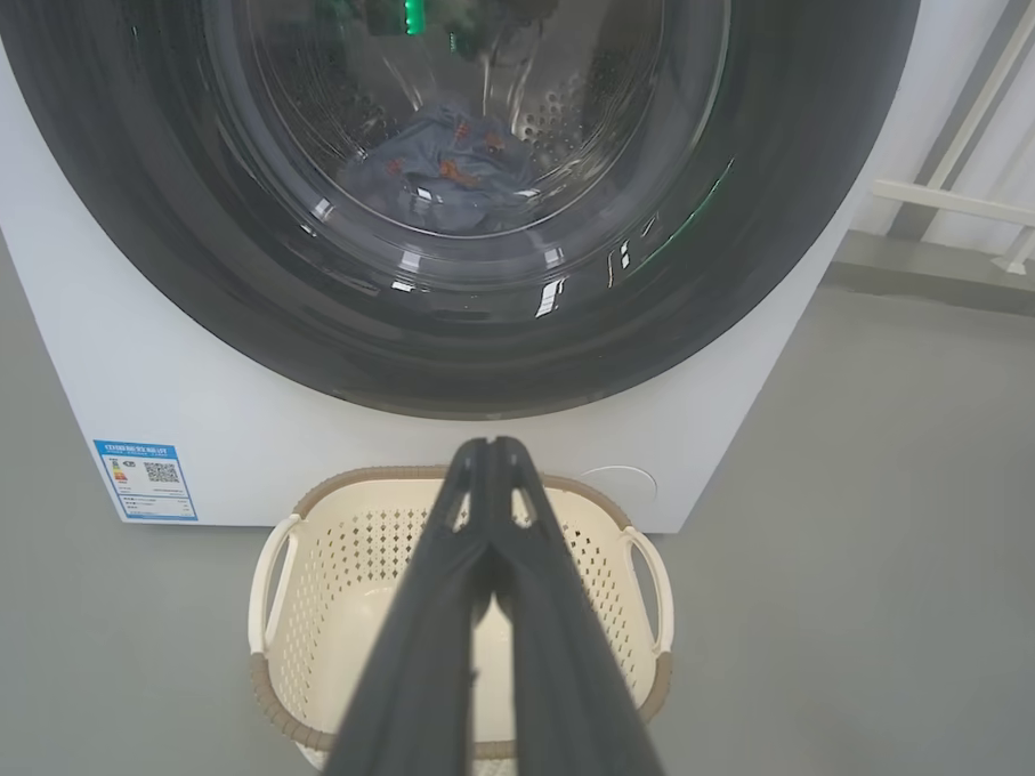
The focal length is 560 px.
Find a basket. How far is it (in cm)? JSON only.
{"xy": [348, 534], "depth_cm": 50.9}
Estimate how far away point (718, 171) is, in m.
0.359
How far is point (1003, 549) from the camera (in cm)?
75.0
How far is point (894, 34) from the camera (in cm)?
29.7
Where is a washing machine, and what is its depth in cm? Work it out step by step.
Location: (302, 212)
Opposite edges: (7, 243), (838, 243)
Apparent size = 838 - 7 = 831 px
Real size ≈ 58.4 cm
Depth = focal length × real size / apparent size = 560 × 58.4 / 831 = 39.4 cm
